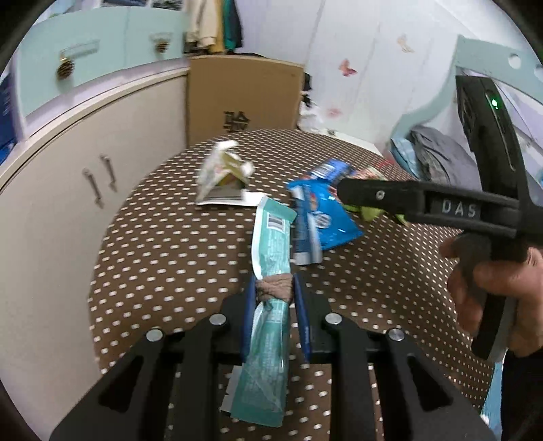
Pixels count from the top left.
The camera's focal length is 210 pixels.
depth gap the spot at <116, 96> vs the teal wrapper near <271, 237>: 20 centimeters.
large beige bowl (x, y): Can't see any large beige bowl.
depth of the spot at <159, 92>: 51 centimeters.
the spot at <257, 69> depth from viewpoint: 59 centimeters.
